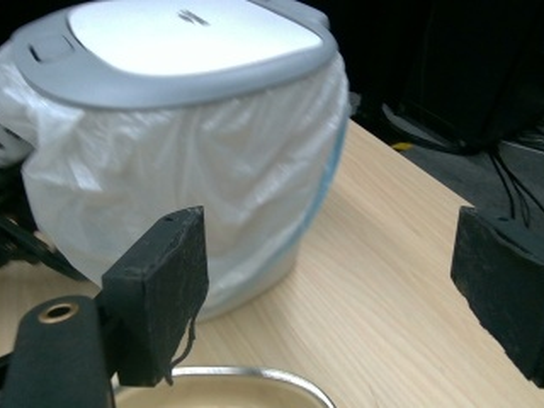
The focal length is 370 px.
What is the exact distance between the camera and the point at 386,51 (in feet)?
5.046

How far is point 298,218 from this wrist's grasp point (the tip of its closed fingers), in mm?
193

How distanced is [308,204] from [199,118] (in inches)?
4.96

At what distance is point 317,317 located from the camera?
376 mm

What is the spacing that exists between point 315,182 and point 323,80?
0.080 metres

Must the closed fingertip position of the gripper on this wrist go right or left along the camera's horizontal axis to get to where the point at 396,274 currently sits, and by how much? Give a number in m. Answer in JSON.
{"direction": "right", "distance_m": 0.128}

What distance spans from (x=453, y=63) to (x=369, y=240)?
137.0 cm

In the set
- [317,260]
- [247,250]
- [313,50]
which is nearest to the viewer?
[313,50]

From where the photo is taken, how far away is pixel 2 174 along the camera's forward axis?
0.299 m

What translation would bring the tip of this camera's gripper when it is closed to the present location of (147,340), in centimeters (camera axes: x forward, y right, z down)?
(-4.3, -3.9, 1.9)

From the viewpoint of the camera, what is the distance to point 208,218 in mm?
254

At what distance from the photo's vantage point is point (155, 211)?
0.240m

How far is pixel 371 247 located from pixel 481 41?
1.352m

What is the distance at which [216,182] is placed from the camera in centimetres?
23.9

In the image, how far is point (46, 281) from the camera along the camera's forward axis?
0.402 meters

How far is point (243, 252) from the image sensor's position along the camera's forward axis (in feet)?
0.991

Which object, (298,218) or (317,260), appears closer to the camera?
(298,218)

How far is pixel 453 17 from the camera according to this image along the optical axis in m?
1.388

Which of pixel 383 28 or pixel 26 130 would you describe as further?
pixel 383 28

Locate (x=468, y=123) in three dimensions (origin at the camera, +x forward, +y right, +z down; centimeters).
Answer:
(161.2, 89.1, -36.6)

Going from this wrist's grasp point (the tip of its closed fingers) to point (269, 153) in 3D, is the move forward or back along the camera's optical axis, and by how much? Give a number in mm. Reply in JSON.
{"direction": "forward", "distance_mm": 135}

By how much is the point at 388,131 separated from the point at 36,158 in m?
1.795

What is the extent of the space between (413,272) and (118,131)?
1.150 ft

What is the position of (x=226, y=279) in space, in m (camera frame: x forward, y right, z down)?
(0.306, -0.036, 0.062)

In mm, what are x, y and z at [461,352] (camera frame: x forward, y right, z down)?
(348, 186, 146)

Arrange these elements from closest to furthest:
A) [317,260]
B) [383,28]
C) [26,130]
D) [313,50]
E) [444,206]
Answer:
[26,130] → [313,50] → [317,260] → [444,206] → [383,28]

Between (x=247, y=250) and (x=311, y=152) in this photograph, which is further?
(x=247, y=250)
